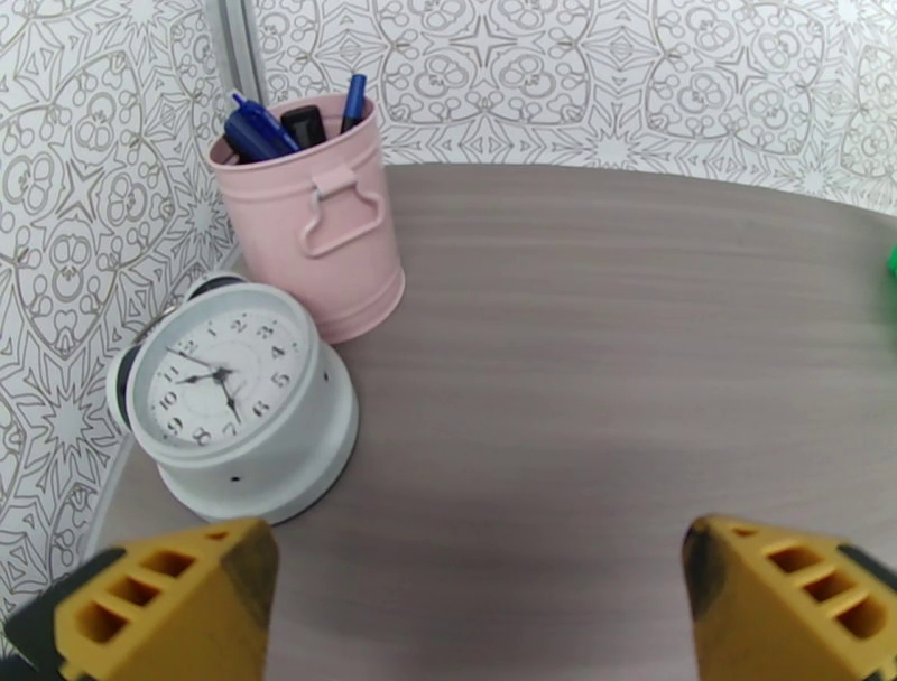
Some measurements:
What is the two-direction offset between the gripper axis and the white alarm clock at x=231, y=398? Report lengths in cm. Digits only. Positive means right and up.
(-10.3, -2.5)

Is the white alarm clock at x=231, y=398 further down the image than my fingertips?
no

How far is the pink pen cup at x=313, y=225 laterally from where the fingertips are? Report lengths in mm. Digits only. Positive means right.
-73

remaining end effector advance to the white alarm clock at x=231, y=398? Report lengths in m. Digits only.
0.087

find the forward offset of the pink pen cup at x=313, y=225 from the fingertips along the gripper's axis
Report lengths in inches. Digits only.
5.7

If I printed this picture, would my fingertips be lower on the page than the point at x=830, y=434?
yes

